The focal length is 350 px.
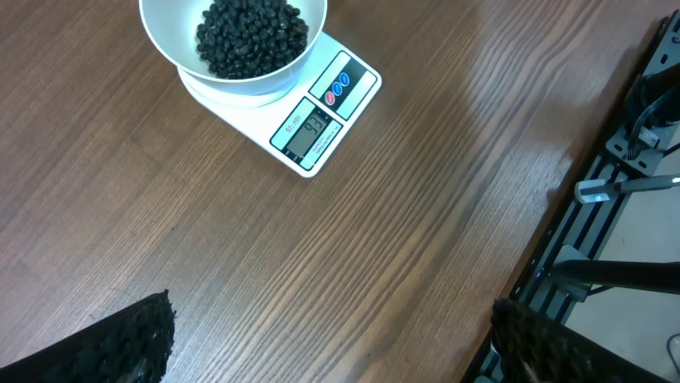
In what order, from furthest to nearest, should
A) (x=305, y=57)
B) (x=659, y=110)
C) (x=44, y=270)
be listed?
(x=659, y=110) > (x=44, y=270) > (x=305, y=57)

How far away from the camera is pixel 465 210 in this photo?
0.405 m

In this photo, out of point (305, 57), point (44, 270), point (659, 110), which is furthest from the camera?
point (659, 110)

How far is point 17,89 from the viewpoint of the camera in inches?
14.89

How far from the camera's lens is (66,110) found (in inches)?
14.93

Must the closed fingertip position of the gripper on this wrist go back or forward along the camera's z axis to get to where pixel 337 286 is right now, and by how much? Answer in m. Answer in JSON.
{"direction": "forward", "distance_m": 0.281}

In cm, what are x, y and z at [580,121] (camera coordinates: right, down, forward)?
(30.9, -9.1, 44.0)

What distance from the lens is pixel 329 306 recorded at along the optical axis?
1.222 feet

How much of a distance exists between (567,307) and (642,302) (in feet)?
0.337

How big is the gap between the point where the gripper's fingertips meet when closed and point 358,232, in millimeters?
294

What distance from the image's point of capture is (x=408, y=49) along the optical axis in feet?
1.420

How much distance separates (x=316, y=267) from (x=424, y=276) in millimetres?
122

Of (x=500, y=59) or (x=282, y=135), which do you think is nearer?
(x=282, y=135)

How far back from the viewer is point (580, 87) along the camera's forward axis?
0.449 m

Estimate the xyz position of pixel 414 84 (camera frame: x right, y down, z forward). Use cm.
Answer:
(9.1, -13.3, 42.5)

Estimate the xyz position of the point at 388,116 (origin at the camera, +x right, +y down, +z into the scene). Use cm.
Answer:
(5.7, -9.2, 41.5)

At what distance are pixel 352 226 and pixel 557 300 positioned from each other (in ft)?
0.797

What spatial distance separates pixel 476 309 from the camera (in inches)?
15.28

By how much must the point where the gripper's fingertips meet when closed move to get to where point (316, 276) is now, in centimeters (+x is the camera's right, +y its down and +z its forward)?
(-2.6, 5.7, 28.1)

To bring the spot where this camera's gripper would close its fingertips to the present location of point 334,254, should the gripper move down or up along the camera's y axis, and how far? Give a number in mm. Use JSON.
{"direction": "down", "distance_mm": 35}

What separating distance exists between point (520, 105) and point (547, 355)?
42.9cm

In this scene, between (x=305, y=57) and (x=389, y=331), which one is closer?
(x=305, y=57)

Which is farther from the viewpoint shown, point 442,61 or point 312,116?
point 442,61

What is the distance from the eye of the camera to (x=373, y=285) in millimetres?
381

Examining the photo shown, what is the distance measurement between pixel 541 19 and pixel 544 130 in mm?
157

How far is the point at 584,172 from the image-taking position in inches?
16.41

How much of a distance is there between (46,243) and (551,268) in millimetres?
546
